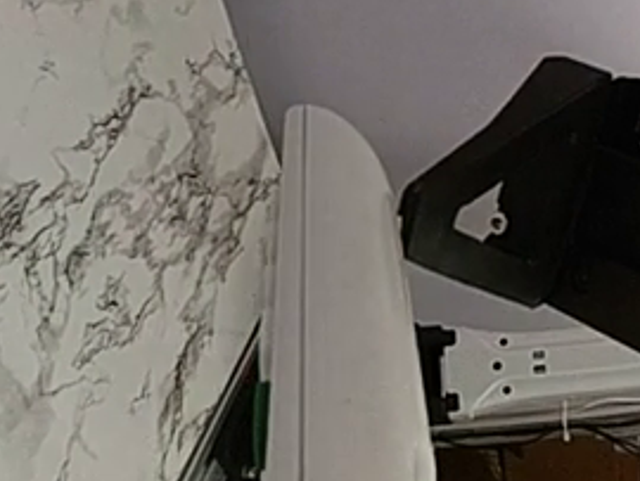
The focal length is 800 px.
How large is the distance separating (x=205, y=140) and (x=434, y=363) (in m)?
0.23

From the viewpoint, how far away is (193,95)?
0.58 metres

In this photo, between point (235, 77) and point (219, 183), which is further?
point (235, 77)

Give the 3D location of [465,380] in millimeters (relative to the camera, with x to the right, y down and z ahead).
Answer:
(100, 98, 543)

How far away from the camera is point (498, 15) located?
642 mm

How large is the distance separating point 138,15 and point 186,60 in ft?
0.22

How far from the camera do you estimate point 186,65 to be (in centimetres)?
57.8

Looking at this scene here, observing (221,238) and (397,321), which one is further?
(221,238)

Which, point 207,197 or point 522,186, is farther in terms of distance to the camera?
point 207,197

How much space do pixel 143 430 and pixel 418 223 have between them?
36.0cm

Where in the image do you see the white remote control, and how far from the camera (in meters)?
(349, 430), 0.086 meters

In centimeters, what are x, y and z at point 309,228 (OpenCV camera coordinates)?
(-0.2, -0.2, 11.6)

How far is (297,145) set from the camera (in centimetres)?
13.8

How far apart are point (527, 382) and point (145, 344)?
0.26 metres

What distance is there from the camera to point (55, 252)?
0.42 metres

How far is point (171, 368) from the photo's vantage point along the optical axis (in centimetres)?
51.3

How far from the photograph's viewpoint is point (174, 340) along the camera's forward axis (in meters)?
0.52

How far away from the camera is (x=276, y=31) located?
0.70 metres
